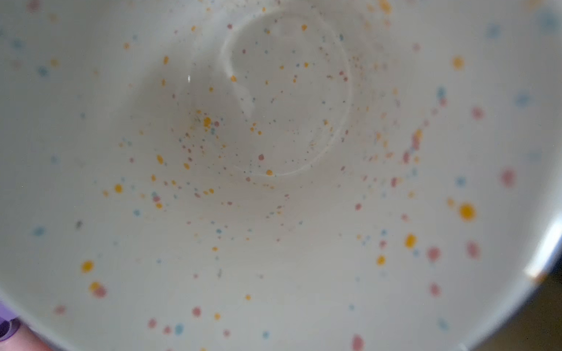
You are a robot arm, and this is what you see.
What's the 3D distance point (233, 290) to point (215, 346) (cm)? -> 1.2 centimeters
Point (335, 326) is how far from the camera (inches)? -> 2.2 inches
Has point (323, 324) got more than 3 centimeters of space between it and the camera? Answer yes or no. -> Yes
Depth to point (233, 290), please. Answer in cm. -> 6.4 centimeters
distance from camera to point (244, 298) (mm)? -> 63 millimeters
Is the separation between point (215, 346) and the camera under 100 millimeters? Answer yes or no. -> Yes
